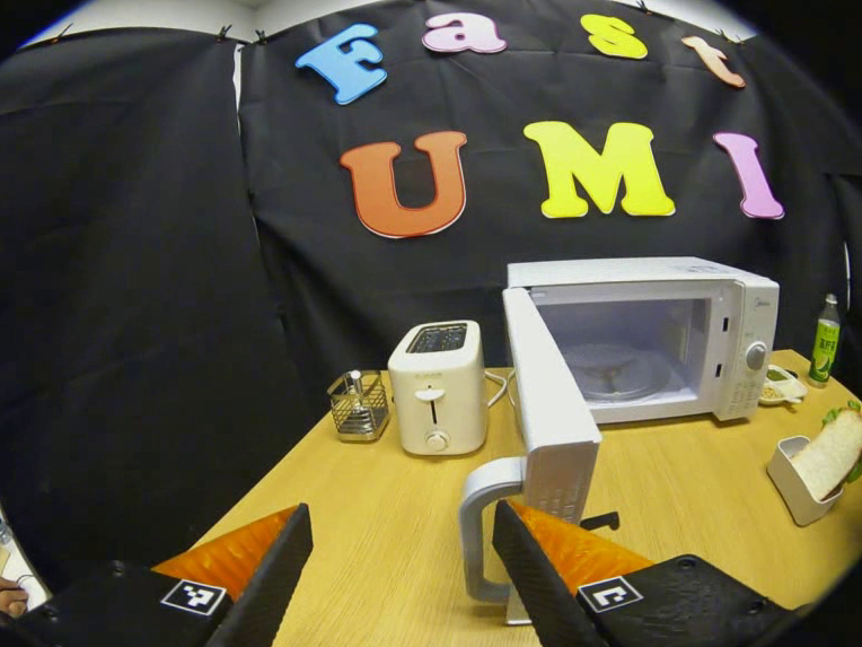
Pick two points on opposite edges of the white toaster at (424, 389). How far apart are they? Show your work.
Actual span ≈ 11.8 cm
Edges: (393, 393), (483, 384)
Apparent span = √((483 - 393)² + (393 - 384)²) = 90 px
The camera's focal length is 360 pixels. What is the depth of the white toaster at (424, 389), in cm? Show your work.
Distance = focal length × actual span / apparent span = 360 × 11.8 / 90 = 47.2 cm
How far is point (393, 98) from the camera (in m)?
0.70
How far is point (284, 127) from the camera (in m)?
0.74
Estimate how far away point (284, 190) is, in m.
0.79
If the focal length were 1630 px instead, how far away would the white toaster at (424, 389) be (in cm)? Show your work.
Distance = focal length × actual span / apparent span = 1630 × 11.8 / 90 = 213.7 cm
